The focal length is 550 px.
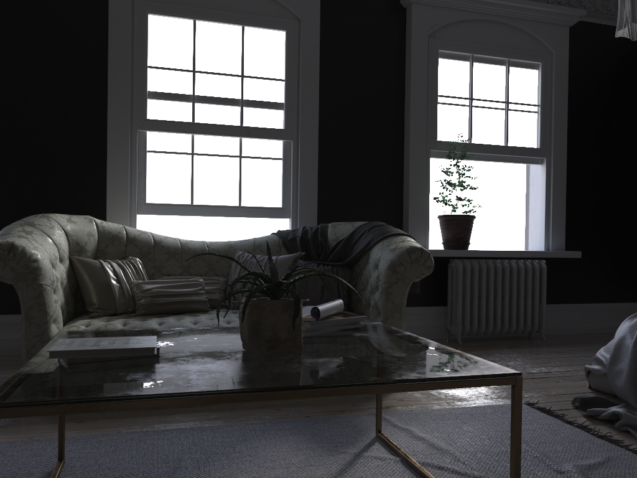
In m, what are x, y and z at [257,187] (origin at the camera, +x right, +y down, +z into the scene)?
(-0.57, -0.58, 5.09)

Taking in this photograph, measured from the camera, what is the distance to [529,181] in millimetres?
6275

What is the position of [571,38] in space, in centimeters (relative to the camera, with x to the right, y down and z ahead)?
(279, -233, 607)

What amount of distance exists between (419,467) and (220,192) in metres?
3.34

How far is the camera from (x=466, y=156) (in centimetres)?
567

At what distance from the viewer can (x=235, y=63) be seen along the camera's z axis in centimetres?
496

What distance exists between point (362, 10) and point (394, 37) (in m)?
0.41

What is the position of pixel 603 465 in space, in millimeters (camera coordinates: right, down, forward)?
(1229, 929, 2381)

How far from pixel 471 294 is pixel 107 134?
3.65 metres

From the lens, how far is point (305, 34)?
16.7ft

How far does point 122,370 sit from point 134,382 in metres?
0.16

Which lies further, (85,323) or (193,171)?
(193,171)

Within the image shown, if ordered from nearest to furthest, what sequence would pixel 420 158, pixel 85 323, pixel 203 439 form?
pixel 203 439 < pixel 85 323 < pixel 420 158

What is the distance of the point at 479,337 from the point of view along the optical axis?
18.8 ft

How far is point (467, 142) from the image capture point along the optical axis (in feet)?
18.4

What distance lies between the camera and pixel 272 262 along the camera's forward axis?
1862 mm

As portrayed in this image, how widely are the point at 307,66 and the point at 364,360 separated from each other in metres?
3.88

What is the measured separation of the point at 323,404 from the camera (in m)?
3.27

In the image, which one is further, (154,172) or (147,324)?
(154,172)

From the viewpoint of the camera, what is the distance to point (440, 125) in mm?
5542

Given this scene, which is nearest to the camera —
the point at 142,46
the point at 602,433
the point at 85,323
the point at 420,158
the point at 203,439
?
the point at 203,439

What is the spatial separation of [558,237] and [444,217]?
4.67 feet

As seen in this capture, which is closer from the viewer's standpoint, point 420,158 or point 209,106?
point 209,106
